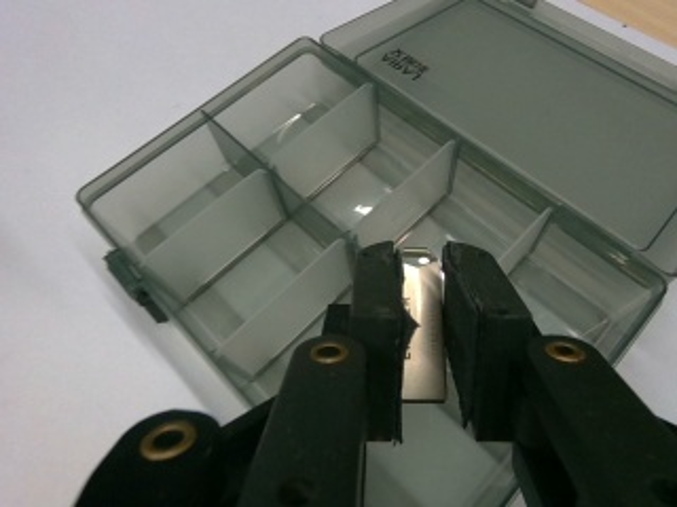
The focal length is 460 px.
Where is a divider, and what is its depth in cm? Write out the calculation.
Position in the image: (261, 339)
Edge pixels: (232, 367), (347, 256)
Size in the image = sqrt((347 - 232)^2 + (367 - 256)^2) = 160 px
Real size: about 6.0 cm
Depth = focal length * real size / size in the image = 460 * 6.0 / 160 = 17.2 cm
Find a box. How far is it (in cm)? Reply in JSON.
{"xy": [472, 123], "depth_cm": 24.0}
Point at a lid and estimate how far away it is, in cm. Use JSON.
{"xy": [618, 132], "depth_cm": 23.6}
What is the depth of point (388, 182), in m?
0.233
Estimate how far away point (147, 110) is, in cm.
26.2
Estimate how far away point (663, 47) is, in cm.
26.8
